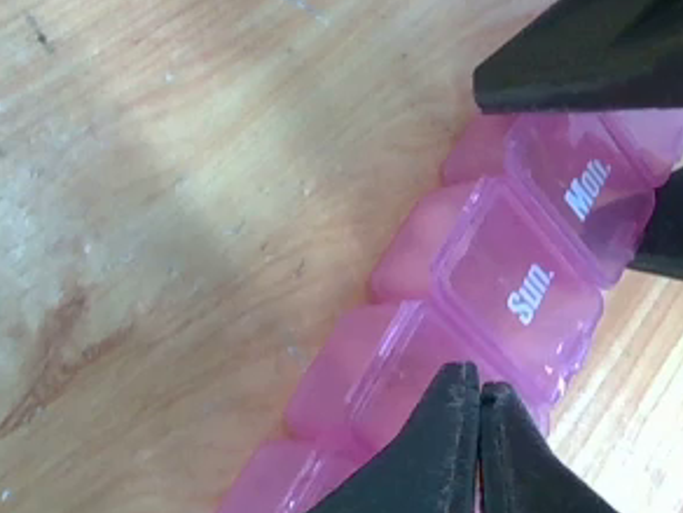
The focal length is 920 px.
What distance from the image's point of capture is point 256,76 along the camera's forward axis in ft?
0.528

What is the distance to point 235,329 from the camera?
156 mm

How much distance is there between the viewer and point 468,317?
0.156 m

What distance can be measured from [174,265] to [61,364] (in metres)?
0.023

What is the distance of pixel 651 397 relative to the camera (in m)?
0.220

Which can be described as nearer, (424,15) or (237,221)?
(237,221)

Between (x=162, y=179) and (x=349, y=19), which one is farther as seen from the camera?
(x=349, y=19)

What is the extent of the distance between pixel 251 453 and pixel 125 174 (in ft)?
0.163

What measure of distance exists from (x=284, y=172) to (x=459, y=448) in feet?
0.235

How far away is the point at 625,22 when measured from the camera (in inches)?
5.82

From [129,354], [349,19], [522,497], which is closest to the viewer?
[522,497]

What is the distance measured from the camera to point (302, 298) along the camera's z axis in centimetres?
16.3

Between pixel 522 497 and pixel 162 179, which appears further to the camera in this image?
pixel 162 179

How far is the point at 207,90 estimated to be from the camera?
155 millimetres

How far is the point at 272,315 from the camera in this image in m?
0.160

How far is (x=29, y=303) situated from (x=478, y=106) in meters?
0.088

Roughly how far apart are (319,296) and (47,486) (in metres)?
0.054

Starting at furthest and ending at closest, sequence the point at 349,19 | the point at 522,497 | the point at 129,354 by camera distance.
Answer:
1. the point at 349,19
2. the point at 129,354
3. the point at 522,497

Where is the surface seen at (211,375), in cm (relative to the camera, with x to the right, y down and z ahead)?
(-2.1, 1.9, 15.3)

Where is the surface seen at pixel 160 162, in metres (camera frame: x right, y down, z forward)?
(-0.028, -0.015, 0.150)

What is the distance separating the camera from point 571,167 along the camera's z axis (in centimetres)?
17.2

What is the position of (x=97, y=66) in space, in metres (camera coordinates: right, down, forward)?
(-0.036, -0.029, 0.145)

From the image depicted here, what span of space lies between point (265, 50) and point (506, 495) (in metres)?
0.098
